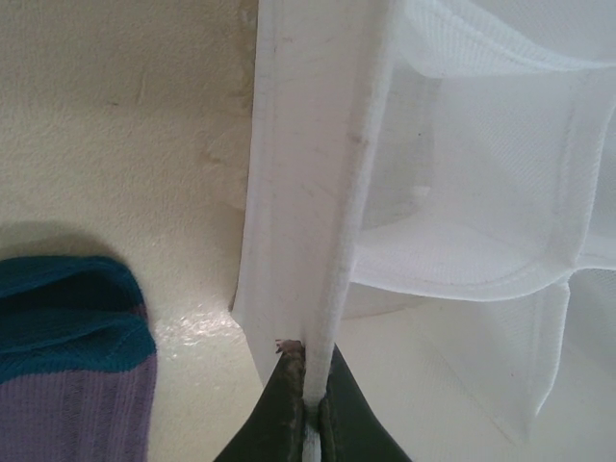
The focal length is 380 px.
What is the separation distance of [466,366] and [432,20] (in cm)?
18.1

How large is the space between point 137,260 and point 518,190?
19.0cm

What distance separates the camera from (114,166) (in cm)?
13.3

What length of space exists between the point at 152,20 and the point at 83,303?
0.101 meters

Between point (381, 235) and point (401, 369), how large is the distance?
0.077 m

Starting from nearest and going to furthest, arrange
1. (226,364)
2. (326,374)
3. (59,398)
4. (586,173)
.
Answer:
(326,374) → (59,398) → (226,364) → (586,173)

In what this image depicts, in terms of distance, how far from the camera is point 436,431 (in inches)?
8.33

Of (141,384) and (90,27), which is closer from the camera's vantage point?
(90,27)

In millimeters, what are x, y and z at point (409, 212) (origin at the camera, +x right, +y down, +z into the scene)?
(52, -8, 184)

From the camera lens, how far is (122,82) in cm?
12.6

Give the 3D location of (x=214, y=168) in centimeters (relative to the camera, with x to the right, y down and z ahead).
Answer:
(-3.5, -2.3, 14.7)

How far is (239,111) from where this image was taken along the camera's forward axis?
5.67 inches

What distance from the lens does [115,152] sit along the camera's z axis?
0.132 meters

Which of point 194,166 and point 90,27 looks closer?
point 90,27

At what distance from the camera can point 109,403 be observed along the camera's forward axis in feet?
0.483

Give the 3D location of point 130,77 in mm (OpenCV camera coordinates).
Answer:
(-59, -51, 126)

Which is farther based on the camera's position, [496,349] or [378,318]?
[496,349]

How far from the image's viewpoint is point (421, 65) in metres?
0.166

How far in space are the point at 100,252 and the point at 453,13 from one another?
0.554 feet

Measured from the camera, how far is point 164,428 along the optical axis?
0.579ft

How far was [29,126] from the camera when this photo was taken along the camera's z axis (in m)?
0.120

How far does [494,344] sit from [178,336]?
0.175 metres

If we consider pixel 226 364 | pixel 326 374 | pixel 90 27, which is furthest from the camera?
pixel 226 364
